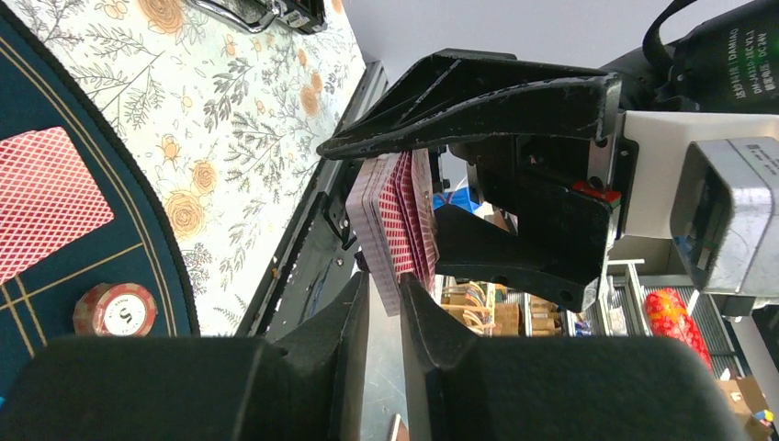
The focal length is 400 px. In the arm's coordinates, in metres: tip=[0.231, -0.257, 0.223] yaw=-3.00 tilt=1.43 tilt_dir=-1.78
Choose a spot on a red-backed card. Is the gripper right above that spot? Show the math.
Red-backed card: pixel (55, 207)
Going straight down, the gripper lands at: (49, 300)
Offset right in the picture ≈ -0.012 m
Offset up in the picture ≈ 0.053 m
Picture right, in the arm's axes = (cos(yaw), sin(yaw)) = (cos(-3.00), sin(-3.00)) = (-0.990, -0.141)
Picture up, in the arm's axes = (-sin(yaw), cos(yaw)) = (0.141, -0.990)
Move = offset right * picture right + offset up * picture up = -0.012 * (-0.990, -0.141) + 0.053 * (0.141, -0.990) = (0.019, -0.051) m
Goal = tip + move = (0.231, -0.257) + (0.019, -0.051) = (0.250, -0.308) m
Distance to move = sqrt(0.019^2 + (-0.051)^2) = 0.054 m
Lined up (within 0.02 m)? 0.054 >= 0.02, so no
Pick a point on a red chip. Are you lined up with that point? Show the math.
Red chip: pixel (115, 311)
Going straight down, the gripper lands at: (49, 300)
Offset right in the picture ≈ 0.028 m
Offset up in the picture ≈ -0.004 m
Picture right, in the arm's axes = (cos(yaw), sin(yaw)) = (cos(-3.00), sin(-3.00)) = (-0.990, -0.141)
Picture up, in the arm's axes = (-sin(yaw), cos(yaw)) = (0.141, -0.990)
Move = offset right * picture right + offset up * picture up = 0.028 * (-0.990, -0.141) + (-0.004) * (0.141, -0.990) = (-0.028, 0.000) m
Goal = tip + move = (0.231, -0.257) + (-0.028, 0.000) = (0.203, -0.257) m
Distance to move = sqrt((-0.028)^2 + 0.000^2) = 0.028 m
Lined up (within 0.02 m)? 0.028 >= 0.02, so no
